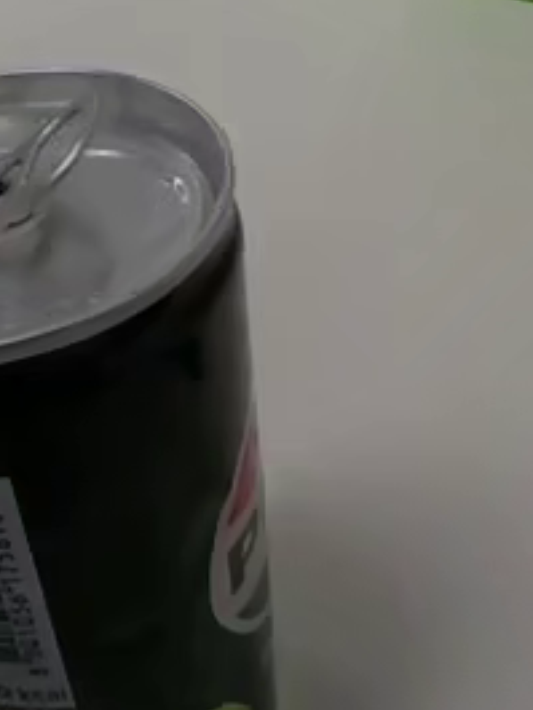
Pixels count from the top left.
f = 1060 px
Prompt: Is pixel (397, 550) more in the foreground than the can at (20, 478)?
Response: no

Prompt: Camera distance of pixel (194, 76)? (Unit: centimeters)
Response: around 33.7 cm

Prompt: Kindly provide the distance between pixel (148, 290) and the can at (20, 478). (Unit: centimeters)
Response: around 2.2 cm

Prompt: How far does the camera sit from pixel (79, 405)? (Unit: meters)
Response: around 0.099 m

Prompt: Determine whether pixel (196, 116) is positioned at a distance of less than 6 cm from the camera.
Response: no

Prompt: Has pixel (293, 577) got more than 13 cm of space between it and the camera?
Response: yes

